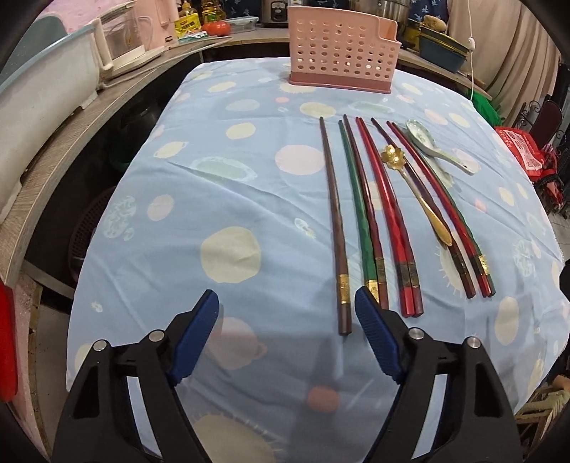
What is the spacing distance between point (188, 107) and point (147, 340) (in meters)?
0.34

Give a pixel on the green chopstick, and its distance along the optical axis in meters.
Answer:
(356, 199), 0.177 meters

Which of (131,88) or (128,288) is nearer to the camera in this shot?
(128,288)

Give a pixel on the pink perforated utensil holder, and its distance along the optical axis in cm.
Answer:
(342, 50), 24.6 cm

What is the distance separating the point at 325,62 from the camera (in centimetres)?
27.2

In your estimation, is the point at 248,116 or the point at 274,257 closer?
the point at 274,257

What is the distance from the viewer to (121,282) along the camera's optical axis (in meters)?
0.14

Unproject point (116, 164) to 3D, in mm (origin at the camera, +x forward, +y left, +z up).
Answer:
(476, 491, 193)

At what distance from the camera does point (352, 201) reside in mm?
177

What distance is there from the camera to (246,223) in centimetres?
16.7

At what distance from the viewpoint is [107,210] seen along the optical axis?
0.606 feet

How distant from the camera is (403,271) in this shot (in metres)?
0.14

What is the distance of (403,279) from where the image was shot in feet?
0.45

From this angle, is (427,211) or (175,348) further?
(427,211)

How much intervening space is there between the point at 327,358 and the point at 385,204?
5.14 inches

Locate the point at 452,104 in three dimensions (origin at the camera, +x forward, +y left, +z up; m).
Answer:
(0.321, -0.375, 0.284)

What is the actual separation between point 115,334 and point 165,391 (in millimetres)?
127

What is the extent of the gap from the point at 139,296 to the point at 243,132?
20.0 centimetres

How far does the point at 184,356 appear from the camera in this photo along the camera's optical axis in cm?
6.7
